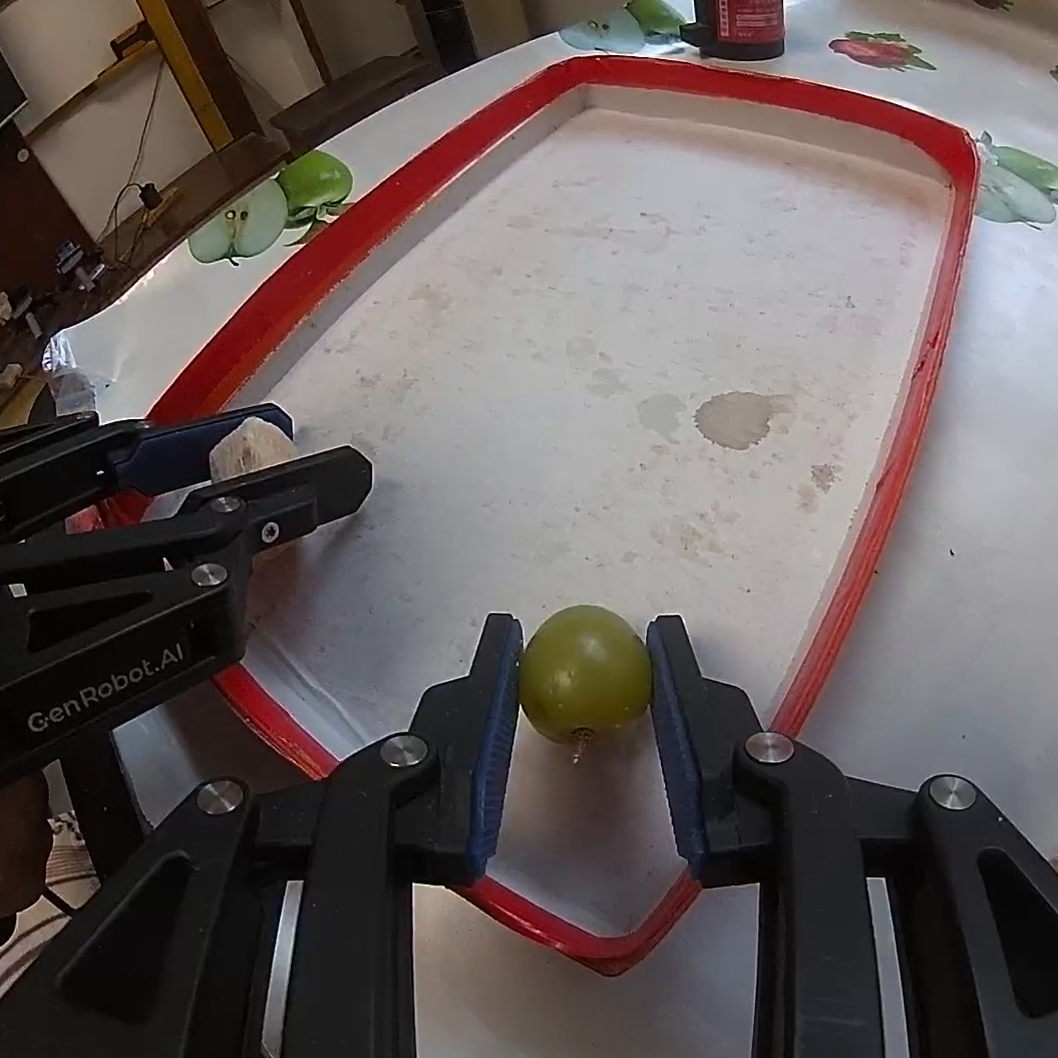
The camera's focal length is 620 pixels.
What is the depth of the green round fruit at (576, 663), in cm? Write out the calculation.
True size ≈ 2.7 cm
Endpoints: (550, 614), (615, 738)
Size in pixels = sqrt((615 - 550)^2 + (738 - 614)^2) = 140 px
Distance from the camera = focal length * true size / size in pixels = 620 * 2.7 / 140 = 12.0 cm
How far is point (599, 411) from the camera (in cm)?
17.4
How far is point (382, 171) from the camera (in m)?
0.28
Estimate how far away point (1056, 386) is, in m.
0.15
